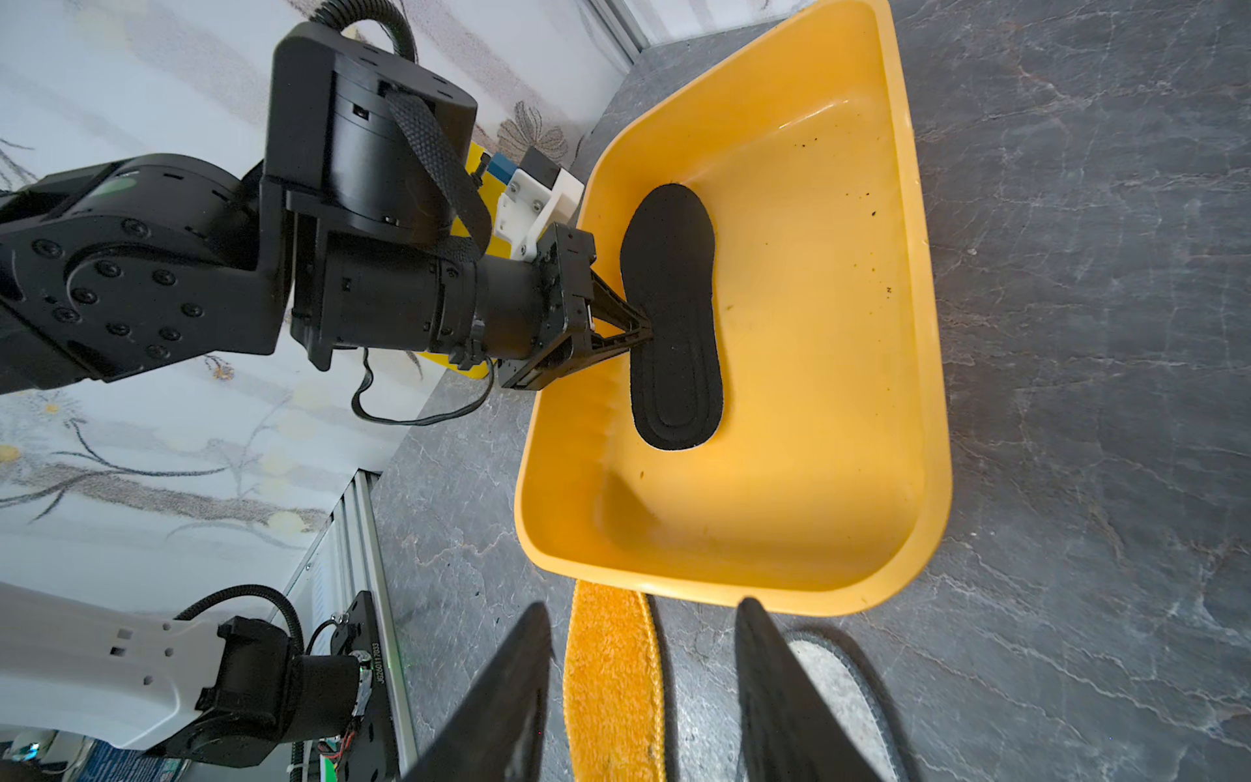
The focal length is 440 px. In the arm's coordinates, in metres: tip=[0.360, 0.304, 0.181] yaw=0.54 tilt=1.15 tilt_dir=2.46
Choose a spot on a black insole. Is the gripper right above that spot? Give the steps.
Black insole: pixel (675, 270)
Where the gripper would land: (856, 660)
Gap right in the image ≈ -0.068 m
Gap up in the image ≈ 0.255 m
Image right, in the arm's axes = (cos(yaw), sin(yaw)) = (cos(0.54), sin(0.54)) = (0.858, 0.514)
Image up, in the arm's axes = (-sin(yaw), cos(yaw)) = (-0.514, 0.858)
Move = gap right × image right + gap up × image up = -0.068 × (0.858, 0.514) + 0.255 × (-0.514, 0.858) = (-0.189, 0.184) m
Target = tip + move = (0.360, 0.304) + (-0.189, 0.184) = (0.171, 0.488) m
Length of the move = √((-0.189)² + 0.184²) = 0.264 m
Lined up (within 0.02 m)? 0.264 ≥ 0.02, so no
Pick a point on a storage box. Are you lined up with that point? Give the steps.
Storage box: pixel (936, 441)
Where the gripper would land: (856, 660)
Gap right in the image ≈ 0.062 m
Gap up in the image ≈ 0.061 m
Image right, in the arm's axes = (cos(yaw), sin(yaw)) = (cos(0.54), sin(0.54)) = (0.858, 0.514)
Image up, in the arm's axes = (-sin(yaw), cos(yaw)) = (-0.514, 0.858)
Move = gap right × image right + gap up × image up = 0.062 × (0.858, 0.514) + 0.061 × (-0.514, 0.858) = (0.022, 0.084) m
Target = tip + move = (0.360, 0.304) + (0.022, 0.084) = (0.382, 0.388) m
Length of the move = √(0.022² + 0.084²) = 0.087 m
Lined up (within 0.02 m)? 0.087 ≥ 0.02, so no
